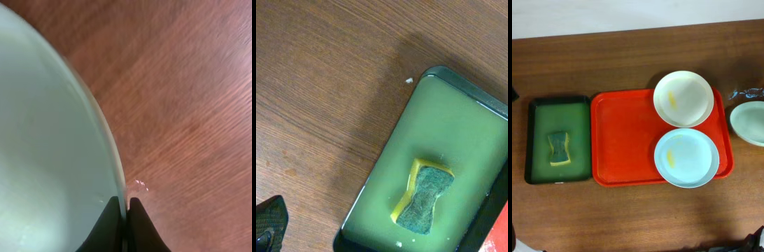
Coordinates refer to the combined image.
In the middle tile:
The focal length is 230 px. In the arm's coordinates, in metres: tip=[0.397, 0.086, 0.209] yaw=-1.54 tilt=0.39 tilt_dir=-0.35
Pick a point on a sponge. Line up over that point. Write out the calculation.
Sponge: pixel (425, 196)
Where the gripper would land: (375, 136)
Gap right in the picture ~ 0.064 m
Gap up in the picture ~ -0.077 m
Picture right, in the arm's axes = (cos(yaw), sin(yaw)) = (cos(-1.54), sin(-1.54)) = (0.031, -1.000)
Picture up, in the arm's axes = (-sin(yaw), cos(yaw)) = (1.000, 0.031)
Move = gap right * picture right + gap up * picture up = 0.064 * (0.031, -1.000) + (-0.077) * (1.000, 0.031) = (-0.075, -0.066) m
Goal = tip + move = (0.397, 0.086) + (-0.075, -0.066) = (0.322, 0.020) m
Length of the move = sqrt((-0.075)**2 + (-0.066)**2) = 0.100 m
Lined up already (within 0.02 m)? 0.100 >= 0.02, so no
